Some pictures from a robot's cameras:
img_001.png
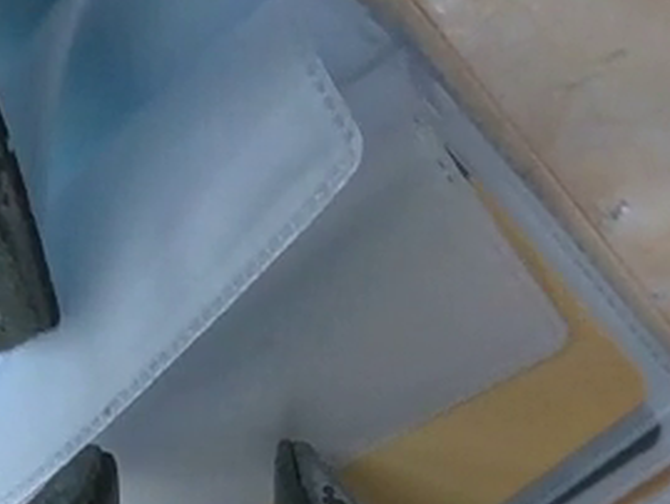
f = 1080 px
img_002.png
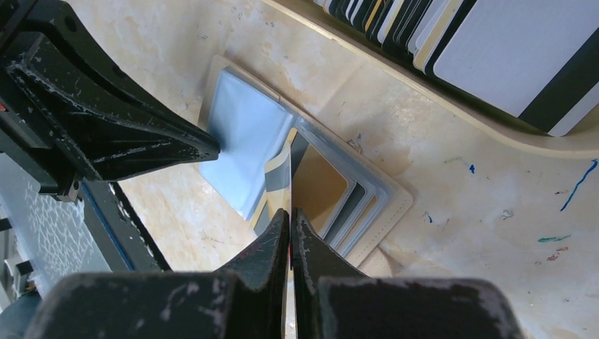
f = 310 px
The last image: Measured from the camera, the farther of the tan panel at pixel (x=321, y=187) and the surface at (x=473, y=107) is the tan panel at pixel (x=321, y=187).
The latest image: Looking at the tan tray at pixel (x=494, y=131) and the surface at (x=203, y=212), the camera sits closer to the tan tray at pixel (x=494, y=131).
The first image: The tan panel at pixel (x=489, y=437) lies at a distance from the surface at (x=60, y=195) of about 67mm.
